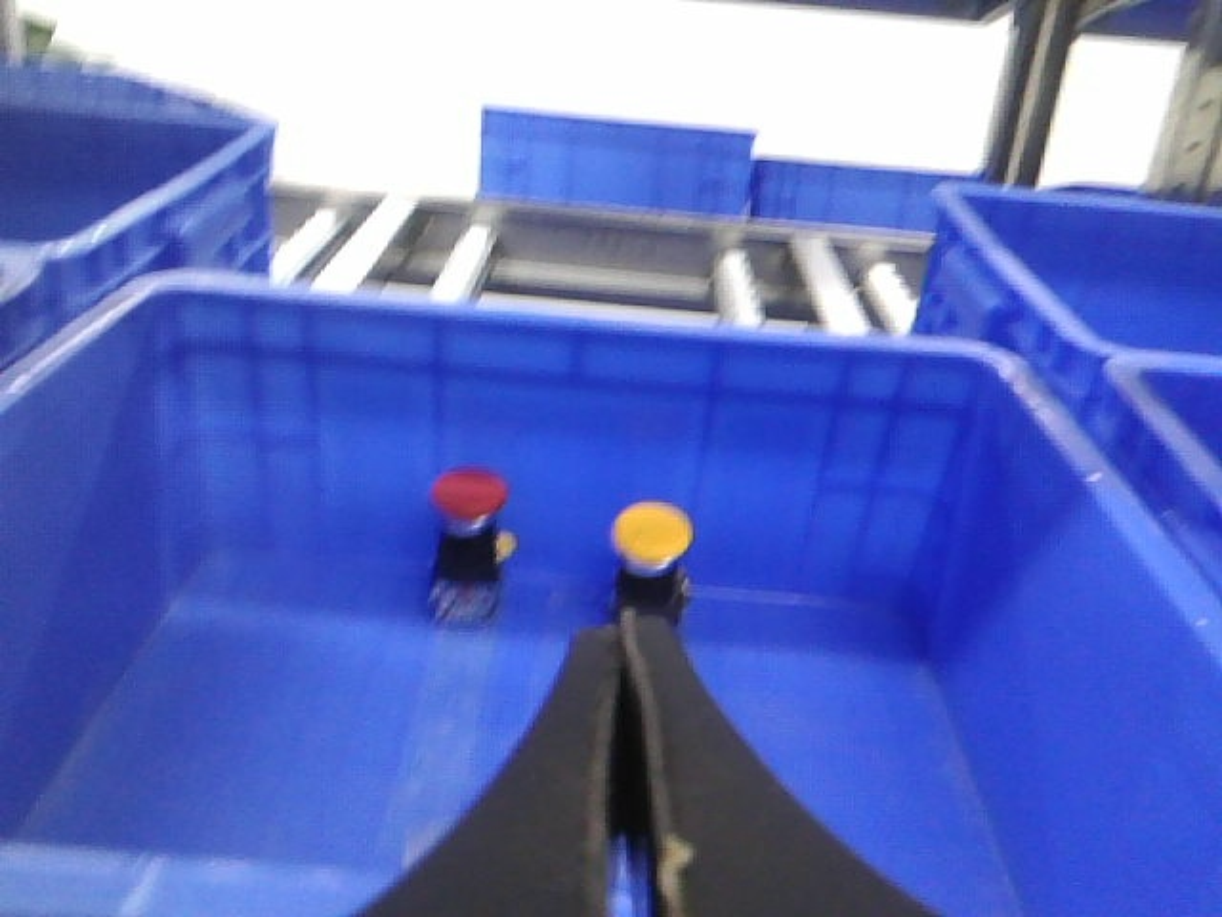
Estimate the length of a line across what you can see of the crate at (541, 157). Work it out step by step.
True size ≈ 36.3 cm
Endpoints: (482, 151), (750, 177)
Size in pixels = sqrt((750 - 482)^2 + (177 - 151)^2) = 269 px
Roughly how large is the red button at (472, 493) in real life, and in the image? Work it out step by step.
True size ≈ 3.6 cm
Endpoints: (432, 493), (506, 493)
Size in pixels = 506 - 432 = 74 px
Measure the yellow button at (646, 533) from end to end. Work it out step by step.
True size ≈ 3.7 cm
Endpoints: (613, 533), (692, 533)
Size in pixels = 692 - 613 = 79 px
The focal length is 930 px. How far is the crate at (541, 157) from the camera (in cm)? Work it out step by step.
Distance = focal length * true size / size in pixels = 930 * 36.3 / 269 = 125.5 cm
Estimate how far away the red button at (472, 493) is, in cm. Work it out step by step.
Distance = focal length * true size / size in pixels = 930 * 3.6 / 74 = 45.2 cm
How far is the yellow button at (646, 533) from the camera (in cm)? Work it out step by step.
Distance = focal length * true size / size in pixels = 930 * 3.7 / 79 = 43.6 cm
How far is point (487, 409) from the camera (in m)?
0.467
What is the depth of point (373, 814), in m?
0.388
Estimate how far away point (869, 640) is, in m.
0.495
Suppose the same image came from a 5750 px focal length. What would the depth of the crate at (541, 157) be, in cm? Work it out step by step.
Distance = focal length * true size / size in pixels = 5750 * 36.3 / 269 = 775.9 cm
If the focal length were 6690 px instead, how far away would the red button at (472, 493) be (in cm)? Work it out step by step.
Distance = focal length * true size / size in pixels = 6690 * 3.6 / 74 = 325.5 cm
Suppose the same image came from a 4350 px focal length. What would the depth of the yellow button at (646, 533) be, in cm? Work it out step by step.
Distance = focal length * true size / size in pixels = 4350 * 3.7 / 79 = 203.7 cm
